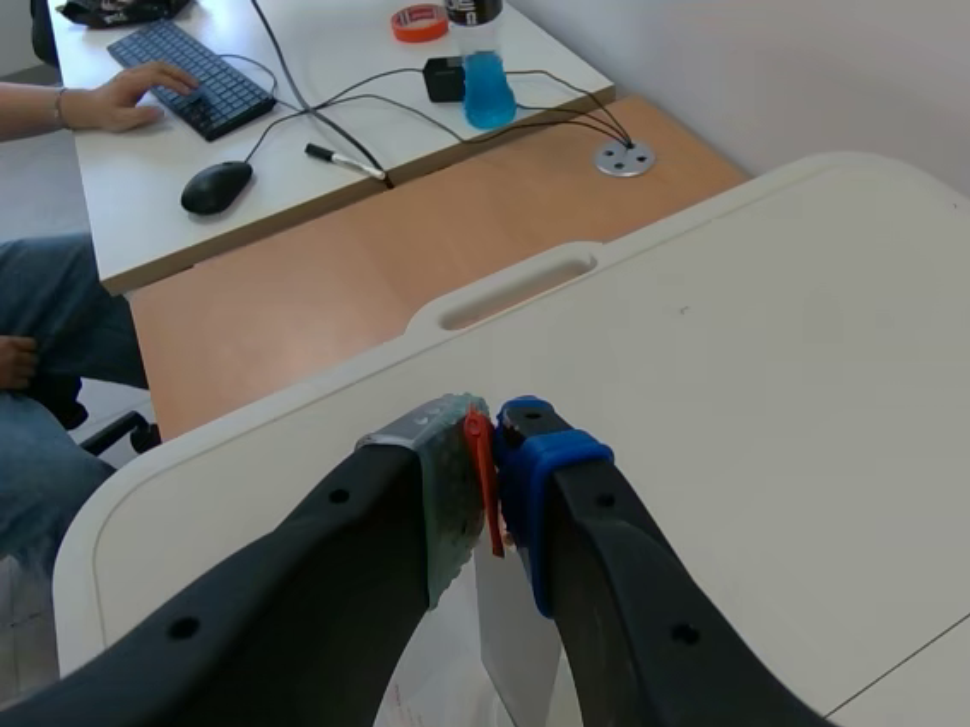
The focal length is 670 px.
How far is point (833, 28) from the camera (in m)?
0.602
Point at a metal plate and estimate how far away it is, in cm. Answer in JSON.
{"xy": [618, 161], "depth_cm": 82.9}
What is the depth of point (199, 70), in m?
1.006
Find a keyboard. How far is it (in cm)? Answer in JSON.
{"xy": [230, 101], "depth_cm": 94.5}
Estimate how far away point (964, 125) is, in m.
0.537
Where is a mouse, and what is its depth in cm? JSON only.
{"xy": [214, 187], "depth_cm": 81.1}
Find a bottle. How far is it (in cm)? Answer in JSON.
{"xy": [488, 94], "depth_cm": 86.7}
